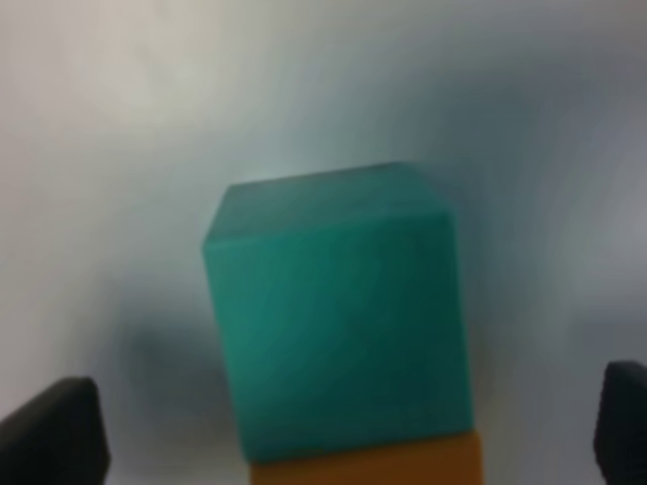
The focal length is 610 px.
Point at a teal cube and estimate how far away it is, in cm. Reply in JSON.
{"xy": [339, 313], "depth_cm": 10.5}
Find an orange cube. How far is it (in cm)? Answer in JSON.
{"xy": [369, 467], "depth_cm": 11.1}
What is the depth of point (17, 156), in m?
0.129
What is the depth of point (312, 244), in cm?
10.2
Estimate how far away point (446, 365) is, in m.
0.109
